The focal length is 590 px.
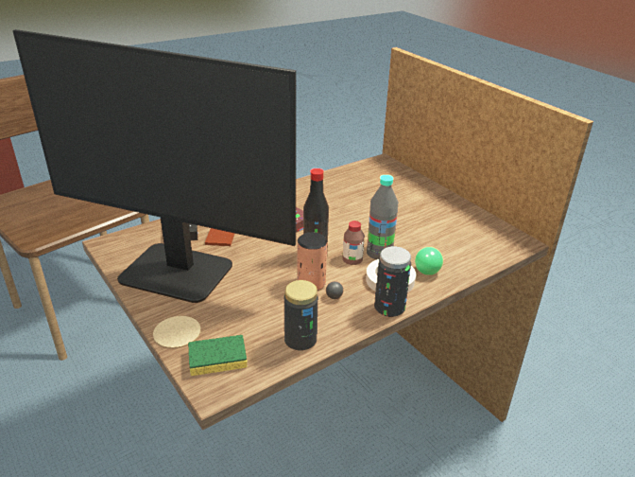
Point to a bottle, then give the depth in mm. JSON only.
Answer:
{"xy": [382, 219], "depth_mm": 1373}

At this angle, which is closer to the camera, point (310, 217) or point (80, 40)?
point (80, 40)

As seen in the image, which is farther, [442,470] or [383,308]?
[442,470]

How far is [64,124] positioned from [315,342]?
0.691 metres

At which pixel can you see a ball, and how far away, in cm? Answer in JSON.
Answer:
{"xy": [429, 260], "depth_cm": 134.7}

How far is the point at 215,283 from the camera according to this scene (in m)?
1.332

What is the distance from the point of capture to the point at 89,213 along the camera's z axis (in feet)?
6.613

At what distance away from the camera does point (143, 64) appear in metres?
1.112

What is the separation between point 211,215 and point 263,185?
0.155 m

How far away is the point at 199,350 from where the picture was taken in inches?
44.50

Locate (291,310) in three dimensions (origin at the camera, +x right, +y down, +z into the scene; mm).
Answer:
(-49, 137, 1113)

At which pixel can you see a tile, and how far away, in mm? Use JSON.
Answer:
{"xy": [219, 238], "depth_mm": 1490}

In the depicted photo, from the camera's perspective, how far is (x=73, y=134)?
4.133 ft

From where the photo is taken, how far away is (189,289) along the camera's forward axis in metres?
1.313

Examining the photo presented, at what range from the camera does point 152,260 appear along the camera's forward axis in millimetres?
1400

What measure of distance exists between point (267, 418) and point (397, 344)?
0.570 metres

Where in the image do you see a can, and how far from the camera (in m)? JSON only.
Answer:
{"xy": [312, 258], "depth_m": 1.275}

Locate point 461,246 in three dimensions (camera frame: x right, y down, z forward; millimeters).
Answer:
(371, 21, 1495)

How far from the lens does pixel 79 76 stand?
1.175 meters

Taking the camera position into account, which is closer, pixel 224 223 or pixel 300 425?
pixel 224 223

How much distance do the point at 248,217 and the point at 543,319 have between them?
1.548 metres
